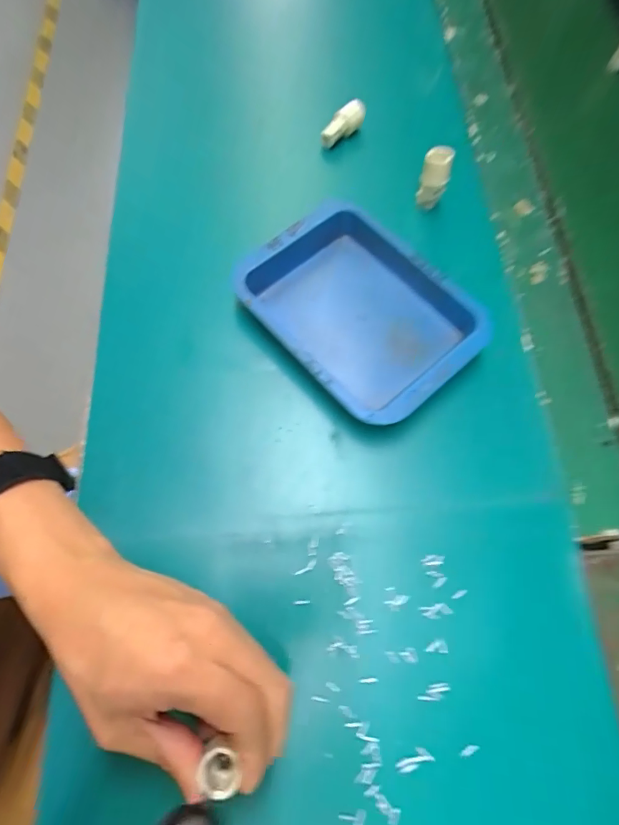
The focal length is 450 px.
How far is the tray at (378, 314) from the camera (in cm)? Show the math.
Edges: (285, 230), (440, 388)
Real span ≈ 15.5 cm
Apparent span = sqrt((440 - 285)^2 + (388 - 230)^2) = 221 px
Depth = focal length * real span / apparent span = 450 * 15.5 / 221 = 31.6 cm
